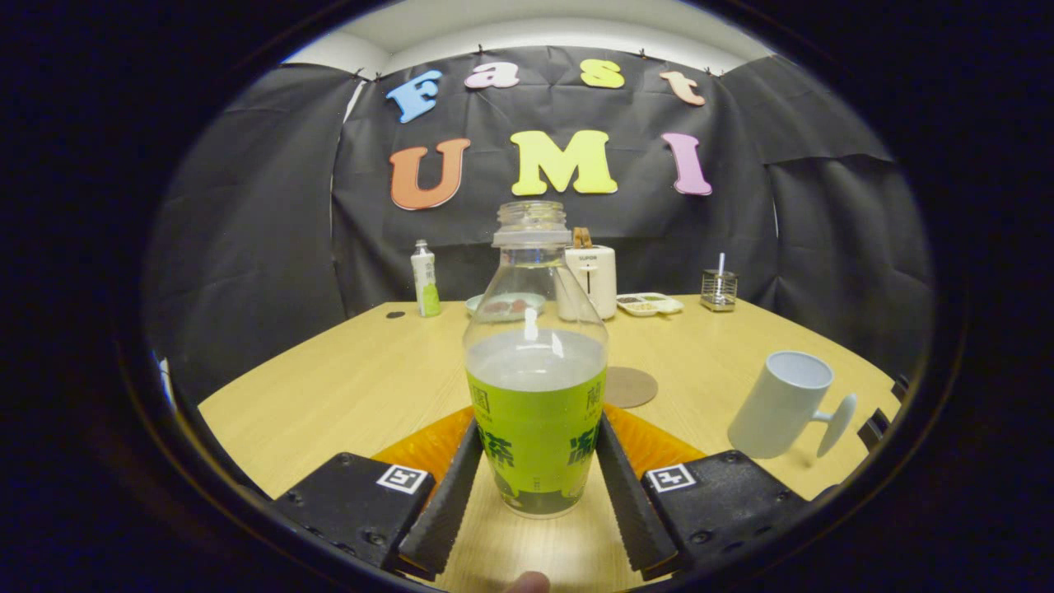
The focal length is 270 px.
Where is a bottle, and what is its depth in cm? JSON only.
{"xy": [536, 334], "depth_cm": 9.9}
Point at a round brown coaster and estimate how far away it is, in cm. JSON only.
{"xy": [631, 385], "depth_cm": 29.3}
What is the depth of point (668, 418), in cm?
22.1
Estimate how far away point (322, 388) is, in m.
0.268
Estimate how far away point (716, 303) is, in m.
0.541
